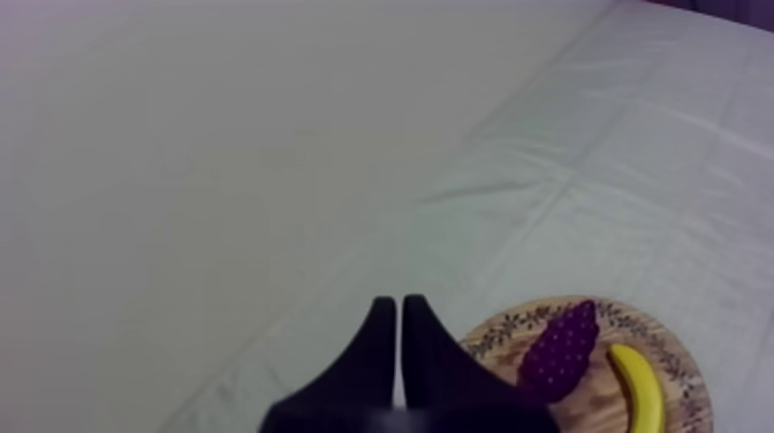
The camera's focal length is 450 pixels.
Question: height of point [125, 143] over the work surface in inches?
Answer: 12.9 inches

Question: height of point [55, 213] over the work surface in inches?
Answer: 12.8 inches

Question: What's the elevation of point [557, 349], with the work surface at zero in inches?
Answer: 2.1 inches

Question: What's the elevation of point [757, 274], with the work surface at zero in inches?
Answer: 0.0 inches

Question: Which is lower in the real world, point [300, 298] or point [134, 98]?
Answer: Point [300, 298]

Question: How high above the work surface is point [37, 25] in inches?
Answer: 19.8 inches

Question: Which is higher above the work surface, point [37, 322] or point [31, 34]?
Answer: Point [31, 34]

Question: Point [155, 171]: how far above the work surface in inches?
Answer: 11.0 inches

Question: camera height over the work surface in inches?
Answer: 19.0 inches

